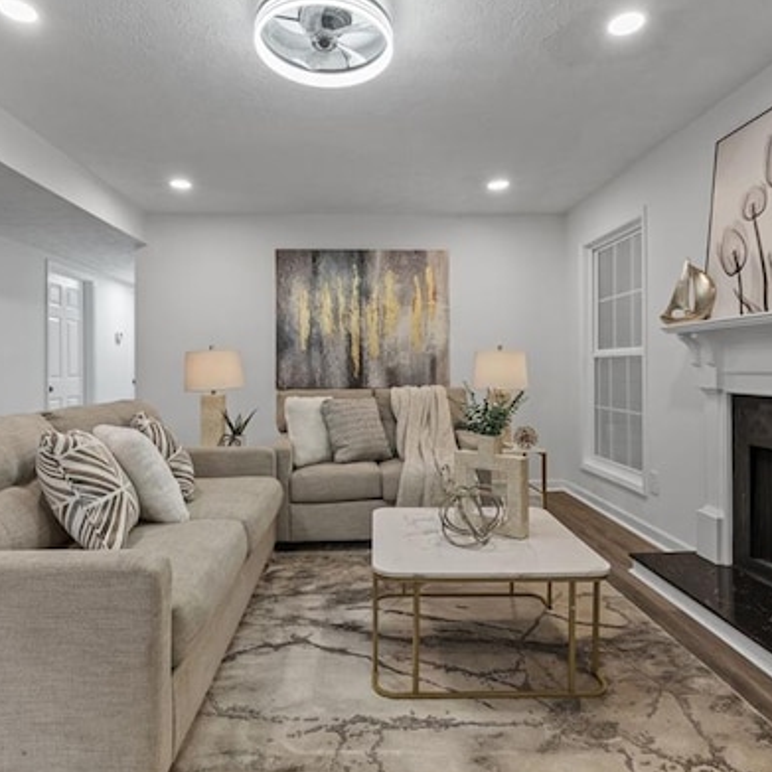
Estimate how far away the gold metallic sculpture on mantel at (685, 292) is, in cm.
299.7
